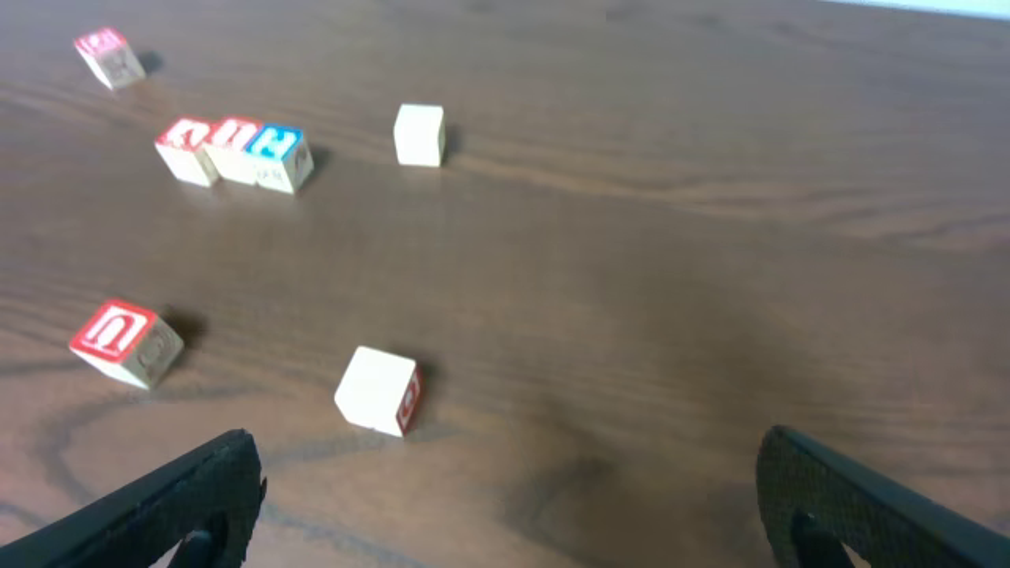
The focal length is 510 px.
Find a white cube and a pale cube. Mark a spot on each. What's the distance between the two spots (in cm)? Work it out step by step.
White cube: at (376, 396), depth ≈ 23.6 cm
Pale cube: at (128, 341), depth ≈ 25.0 cm
Gap across the image ≈ 12.8 cm
Depth gap = 25.0 − 23.6 = 1.4 cm
Total distance = √(gap across the image² + depth gap²) = √(12.8² + 1.4²) = 12.9 cm
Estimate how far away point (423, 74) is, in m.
0.435
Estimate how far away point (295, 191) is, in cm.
35.2
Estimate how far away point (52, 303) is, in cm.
29.6
